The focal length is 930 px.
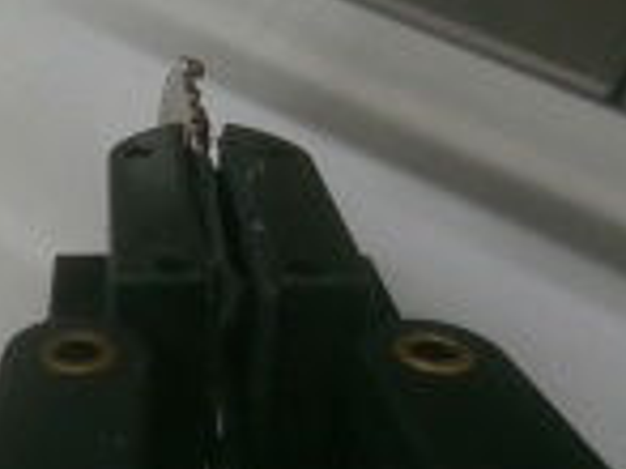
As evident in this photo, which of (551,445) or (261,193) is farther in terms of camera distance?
(261,193)

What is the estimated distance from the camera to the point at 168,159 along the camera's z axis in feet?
0.33

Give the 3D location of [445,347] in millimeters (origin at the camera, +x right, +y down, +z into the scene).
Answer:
(10, 9, 78)

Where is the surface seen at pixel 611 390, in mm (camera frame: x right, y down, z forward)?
(48, 25, 172)

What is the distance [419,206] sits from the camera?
0.19 metres

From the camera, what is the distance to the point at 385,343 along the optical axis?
7.7 cm

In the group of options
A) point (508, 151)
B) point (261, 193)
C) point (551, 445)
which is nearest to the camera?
point (551, 445)

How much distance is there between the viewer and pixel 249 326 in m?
0.08

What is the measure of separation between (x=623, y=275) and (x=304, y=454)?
11.4cm

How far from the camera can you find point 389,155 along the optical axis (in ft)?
0.62

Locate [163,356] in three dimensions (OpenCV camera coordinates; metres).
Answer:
(-0.013, 0.011, 0.081)

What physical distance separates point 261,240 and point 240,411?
0.052 ft

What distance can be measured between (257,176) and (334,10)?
122mm

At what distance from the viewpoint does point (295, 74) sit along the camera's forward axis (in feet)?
0.65

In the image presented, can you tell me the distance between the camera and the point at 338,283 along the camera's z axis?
3.12 inches

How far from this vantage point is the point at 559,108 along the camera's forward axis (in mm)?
200

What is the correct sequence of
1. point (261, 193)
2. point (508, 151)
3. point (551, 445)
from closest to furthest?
point (551, 445)
point (261, 193)
point (508, 151)

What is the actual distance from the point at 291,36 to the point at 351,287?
5.23 inches

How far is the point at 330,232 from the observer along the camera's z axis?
3.41 inches

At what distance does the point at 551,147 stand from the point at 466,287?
37 mm
